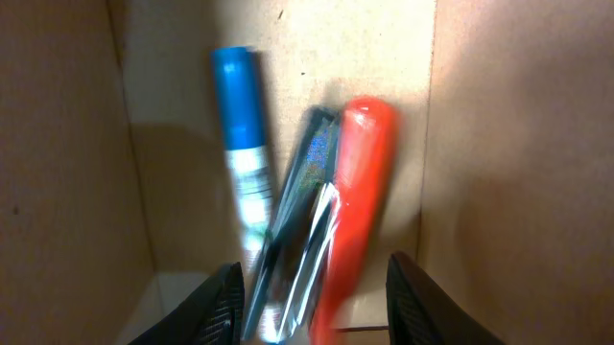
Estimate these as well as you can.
What's the sideways direction that gets the gripper in line with the red pen at (363, 172)? right
Straight-line check: does the blue marker at (240, 134) lie within 90 millimetres of the fingertips? Answer yes or no. Yes.
